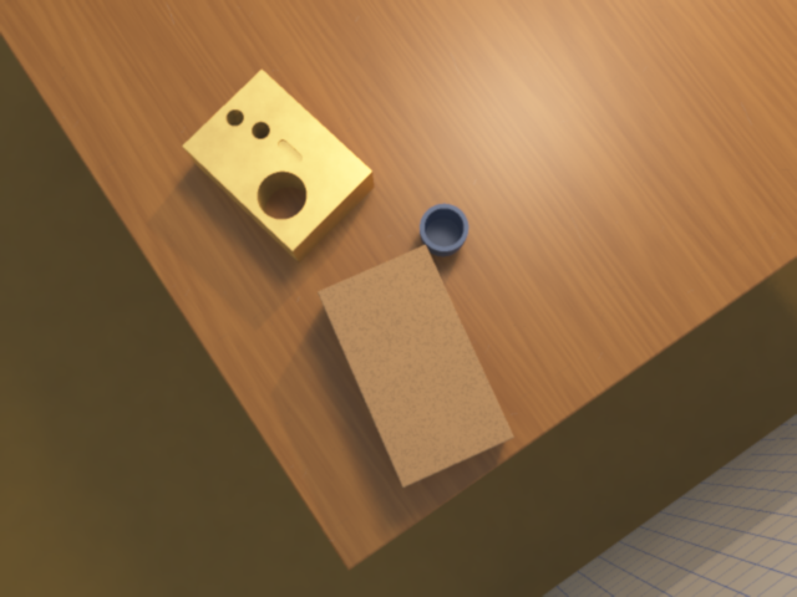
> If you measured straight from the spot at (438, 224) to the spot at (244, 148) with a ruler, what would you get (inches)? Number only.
8.4
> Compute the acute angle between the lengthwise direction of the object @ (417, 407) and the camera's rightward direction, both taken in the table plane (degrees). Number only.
66
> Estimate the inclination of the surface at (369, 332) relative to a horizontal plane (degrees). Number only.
0
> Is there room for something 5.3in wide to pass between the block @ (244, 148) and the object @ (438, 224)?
Nope.
